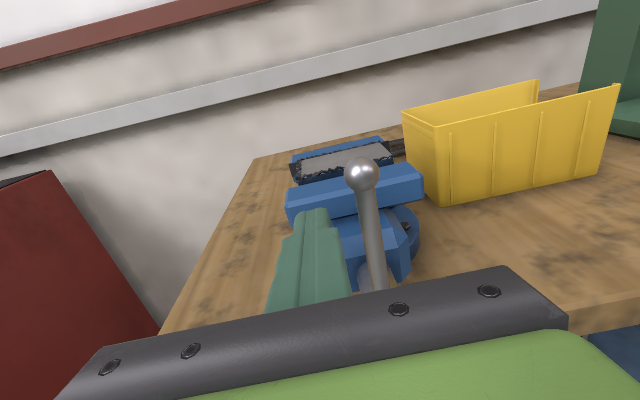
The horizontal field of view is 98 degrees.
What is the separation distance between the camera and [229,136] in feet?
3.114

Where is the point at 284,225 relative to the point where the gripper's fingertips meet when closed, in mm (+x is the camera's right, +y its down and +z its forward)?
(-57, 26, 293)

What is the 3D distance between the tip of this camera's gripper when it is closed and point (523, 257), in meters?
0.252

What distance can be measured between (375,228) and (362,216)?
0.036ft

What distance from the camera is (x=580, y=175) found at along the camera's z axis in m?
0.401

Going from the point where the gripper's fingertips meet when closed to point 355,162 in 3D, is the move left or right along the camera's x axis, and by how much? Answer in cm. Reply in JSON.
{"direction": "right", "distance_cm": 2.2}

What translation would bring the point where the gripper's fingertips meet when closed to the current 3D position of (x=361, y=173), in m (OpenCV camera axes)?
(0.025, -0.031, -0.039)

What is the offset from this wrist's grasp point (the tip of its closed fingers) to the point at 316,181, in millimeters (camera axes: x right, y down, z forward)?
(0, -36, 101)

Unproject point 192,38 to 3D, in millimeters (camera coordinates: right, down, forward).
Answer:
(-374, -474, 823)

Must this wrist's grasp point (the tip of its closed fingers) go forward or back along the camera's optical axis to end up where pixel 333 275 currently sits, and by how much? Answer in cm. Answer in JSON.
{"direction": "back", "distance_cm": 8.2}

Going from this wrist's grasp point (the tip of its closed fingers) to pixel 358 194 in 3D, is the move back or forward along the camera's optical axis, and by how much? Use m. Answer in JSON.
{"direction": "back", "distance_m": 0.029}

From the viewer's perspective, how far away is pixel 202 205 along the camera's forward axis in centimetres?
105.2

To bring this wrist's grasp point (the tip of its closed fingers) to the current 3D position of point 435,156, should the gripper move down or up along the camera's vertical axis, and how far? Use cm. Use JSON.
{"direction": "up", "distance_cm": 7.7}

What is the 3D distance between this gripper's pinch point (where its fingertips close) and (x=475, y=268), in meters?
0.212

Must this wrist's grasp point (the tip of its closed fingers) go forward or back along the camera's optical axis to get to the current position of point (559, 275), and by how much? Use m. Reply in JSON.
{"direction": "forward", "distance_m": 0.084}

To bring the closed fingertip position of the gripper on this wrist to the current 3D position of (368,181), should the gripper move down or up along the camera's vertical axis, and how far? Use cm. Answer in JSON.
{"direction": "up", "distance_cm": 2.7}

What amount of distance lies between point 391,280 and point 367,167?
0.320 feet

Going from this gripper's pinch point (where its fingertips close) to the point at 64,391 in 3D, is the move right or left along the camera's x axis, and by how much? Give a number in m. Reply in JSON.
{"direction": "left", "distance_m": 0.055}

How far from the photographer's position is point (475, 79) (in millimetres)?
913
